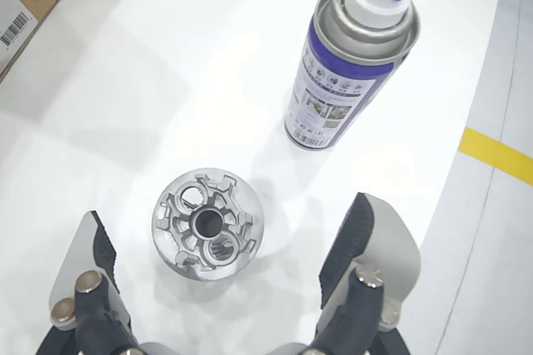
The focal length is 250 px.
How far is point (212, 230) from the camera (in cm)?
11.6
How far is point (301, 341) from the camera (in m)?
0.16
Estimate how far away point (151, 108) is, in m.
0.20
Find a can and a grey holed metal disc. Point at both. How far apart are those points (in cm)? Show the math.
Can: at (347, 59), depth ≈ 9.9 cm
Grey holed metal disc: at (208, 215), depth ≈ 11.7 cm
Gap in the image plane ≈ 8.7 cm
Depth gap = 11.7 - 9.9 = 1.8 cm
Straight-line distance = √(gap in the image plane² + depth gap²) = √(8.7² + 1.8²) = 8.9 cm
